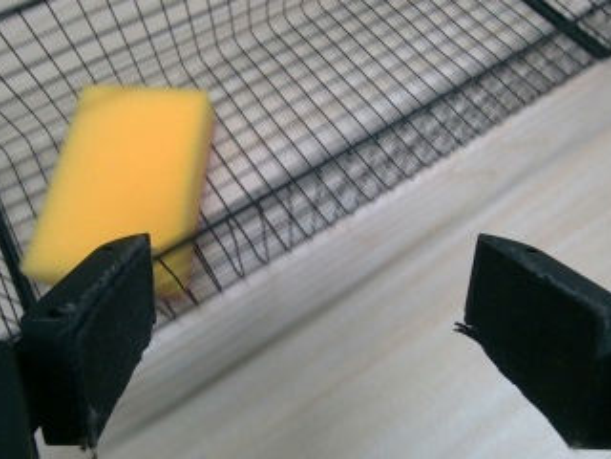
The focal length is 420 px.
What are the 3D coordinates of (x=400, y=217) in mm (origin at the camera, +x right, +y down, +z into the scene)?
(50, -7, 227)

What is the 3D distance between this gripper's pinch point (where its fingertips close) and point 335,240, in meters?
0.108

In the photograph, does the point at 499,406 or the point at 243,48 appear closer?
the point at 499,406

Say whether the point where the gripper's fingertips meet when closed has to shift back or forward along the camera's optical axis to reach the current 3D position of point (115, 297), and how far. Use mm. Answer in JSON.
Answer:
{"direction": "back", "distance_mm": 41}

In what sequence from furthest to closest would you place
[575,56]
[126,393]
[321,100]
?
[575,56] → [321,100] → [126,393]

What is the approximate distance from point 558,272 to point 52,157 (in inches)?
10.07

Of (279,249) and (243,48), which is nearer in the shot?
(279,249)

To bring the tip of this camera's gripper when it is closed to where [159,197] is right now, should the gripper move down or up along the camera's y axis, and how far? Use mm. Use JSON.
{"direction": "up", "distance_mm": 22}

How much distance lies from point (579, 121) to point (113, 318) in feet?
0.921

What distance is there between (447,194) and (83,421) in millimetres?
211

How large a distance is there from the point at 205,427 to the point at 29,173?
0.175 metres

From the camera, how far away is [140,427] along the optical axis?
183mm

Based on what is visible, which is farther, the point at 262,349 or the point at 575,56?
the point at 575,56

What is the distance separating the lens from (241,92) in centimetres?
25.8

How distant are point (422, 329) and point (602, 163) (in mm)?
145

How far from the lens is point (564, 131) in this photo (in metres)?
0.253

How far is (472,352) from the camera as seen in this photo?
20.2cm

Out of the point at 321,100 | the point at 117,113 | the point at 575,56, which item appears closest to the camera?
the point at 117,113

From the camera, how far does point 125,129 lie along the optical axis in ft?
0.674

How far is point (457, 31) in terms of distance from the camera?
282 mm

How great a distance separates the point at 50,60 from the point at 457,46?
0.852 feet

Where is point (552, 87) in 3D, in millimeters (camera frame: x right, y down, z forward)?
(152, -88, 266)

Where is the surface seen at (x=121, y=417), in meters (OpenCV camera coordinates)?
(-0.085, 0.087, 0.184)

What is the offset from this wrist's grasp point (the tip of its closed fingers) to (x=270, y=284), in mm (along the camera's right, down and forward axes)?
(-19, 20, 97)

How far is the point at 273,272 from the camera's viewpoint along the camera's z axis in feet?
0.699

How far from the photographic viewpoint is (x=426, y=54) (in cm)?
27.3

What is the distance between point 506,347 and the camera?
87 mm
